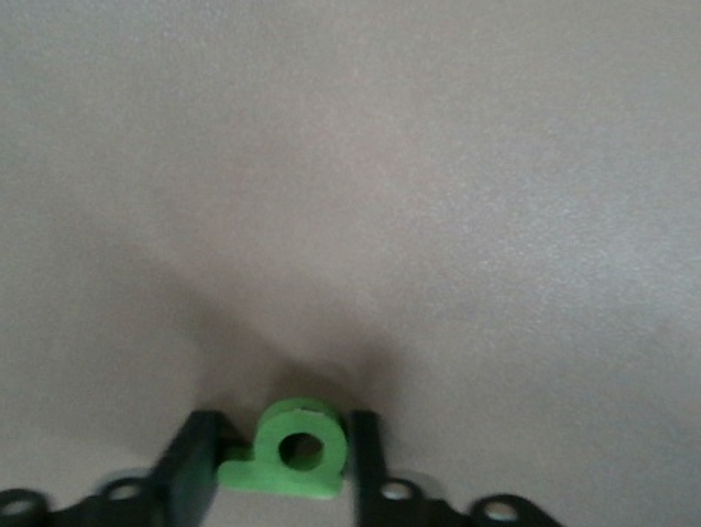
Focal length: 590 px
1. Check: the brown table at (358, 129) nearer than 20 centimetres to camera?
Yes.
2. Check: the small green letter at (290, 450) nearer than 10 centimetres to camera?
No.
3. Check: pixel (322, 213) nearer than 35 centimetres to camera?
Yes.
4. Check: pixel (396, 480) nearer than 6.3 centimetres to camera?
No.
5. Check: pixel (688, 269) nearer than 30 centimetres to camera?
Yes.
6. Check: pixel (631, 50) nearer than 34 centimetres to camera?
Yes.
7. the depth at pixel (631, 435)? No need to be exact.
Roughly 16 centimetres.
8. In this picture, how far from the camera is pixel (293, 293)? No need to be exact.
Roughly 15 centimetres.
